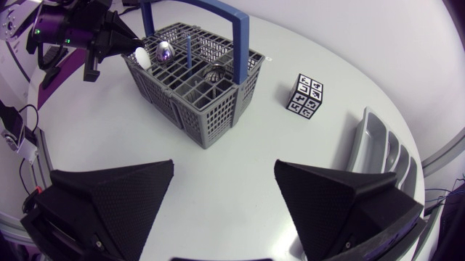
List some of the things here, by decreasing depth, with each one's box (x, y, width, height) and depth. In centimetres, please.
1. black and white cube: [286, 74, 37, 45]; 28.9 cm
2. silver spoon: [203, 64, 22, 20]; 21.4 cm
3. silver spoon: [155, 41, 20, 22]; 21.0 cm

